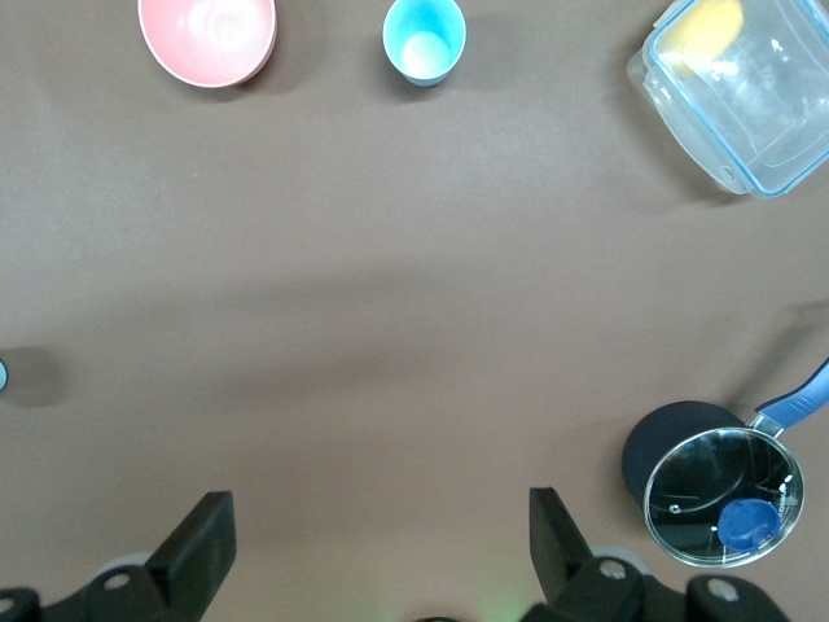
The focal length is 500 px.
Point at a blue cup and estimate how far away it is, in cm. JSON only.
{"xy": [424, 31], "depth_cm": 51.5}
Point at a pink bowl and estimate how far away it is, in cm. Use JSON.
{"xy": [211, 44], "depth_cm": 51.8}
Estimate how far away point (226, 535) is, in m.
0.143
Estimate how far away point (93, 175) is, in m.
0.568
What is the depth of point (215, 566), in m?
0.135
